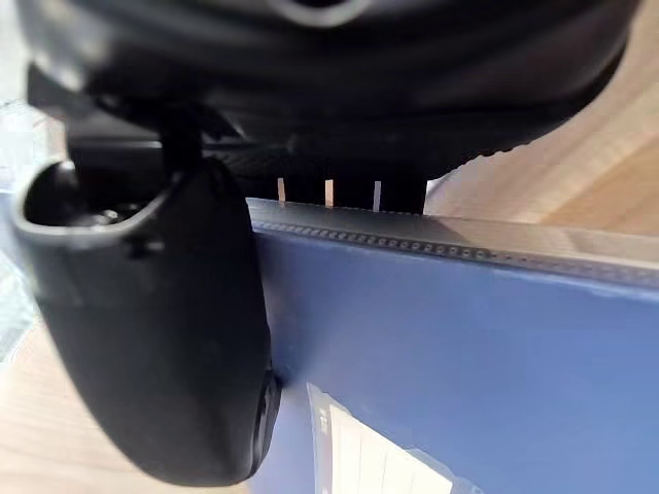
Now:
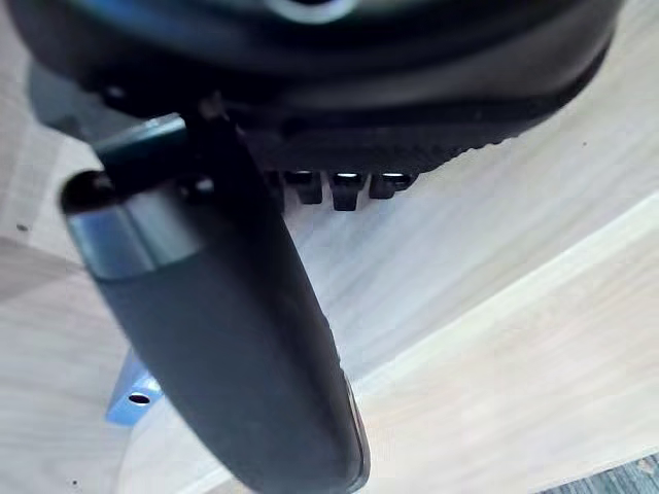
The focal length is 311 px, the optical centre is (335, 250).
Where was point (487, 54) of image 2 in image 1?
on the gripper
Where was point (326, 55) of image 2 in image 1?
on the gripper
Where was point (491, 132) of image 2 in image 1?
on the gripper
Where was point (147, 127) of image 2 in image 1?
moved
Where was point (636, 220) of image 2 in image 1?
out of view
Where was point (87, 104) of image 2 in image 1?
on the gripper
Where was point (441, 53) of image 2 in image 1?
on the gripper
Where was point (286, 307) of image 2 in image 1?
on the gripper
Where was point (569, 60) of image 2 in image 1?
on the gripper
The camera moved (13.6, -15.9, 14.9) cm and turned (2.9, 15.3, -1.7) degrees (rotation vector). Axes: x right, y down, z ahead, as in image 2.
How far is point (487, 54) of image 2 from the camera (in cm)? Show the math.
Same point in image 1: it moves with the camera, so can't triangulate
Depth ≈ 4.8 cm
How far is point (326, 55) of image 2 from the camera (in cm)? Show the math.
Same point in image 1: it moves with the camera, so can't triangulate
Depth ≈ 4.5 cm
